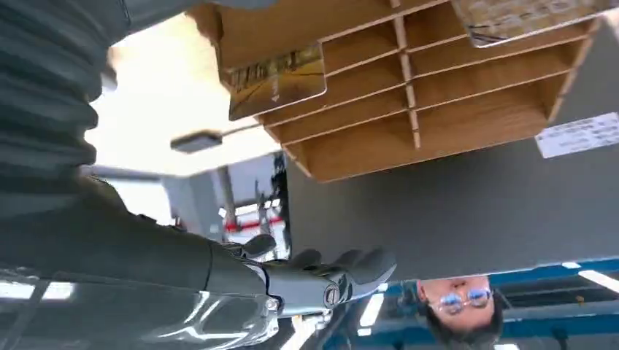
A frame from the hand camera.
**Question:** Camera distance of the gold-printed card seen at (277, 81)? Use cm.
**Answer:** 16.7 cm.

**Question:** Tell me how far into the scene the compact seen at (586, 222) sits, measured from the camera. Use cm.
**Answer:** Not found.

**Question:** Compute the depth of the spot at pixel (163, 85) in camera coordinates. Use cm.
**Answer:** 34.2 cm.

